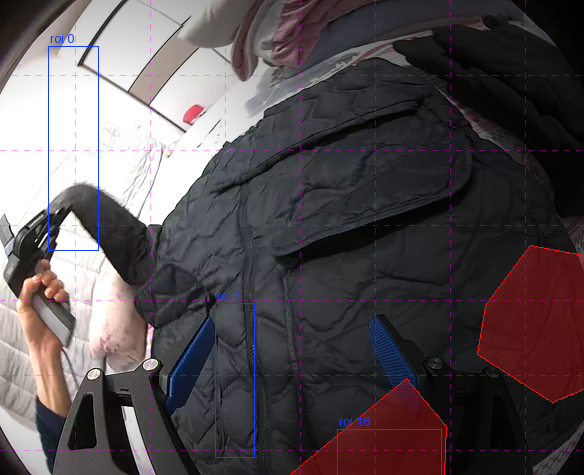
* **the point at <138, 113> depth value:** 124.6cm.
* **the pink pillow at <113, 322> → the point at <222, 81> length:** 191.5cm.
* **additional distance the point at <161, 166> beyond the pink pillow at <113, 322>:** 71.3cm.
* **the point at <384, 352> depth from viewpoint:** 8.8cm.
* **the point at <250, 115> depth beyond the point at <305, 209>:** 30.9cm.
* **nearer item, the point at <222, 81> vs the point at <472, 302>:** The point at <472, 302>.
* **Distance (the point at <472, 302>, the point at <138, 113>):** 212.9cm.
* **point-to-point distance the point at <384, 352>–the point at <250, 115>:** 66.7cm.
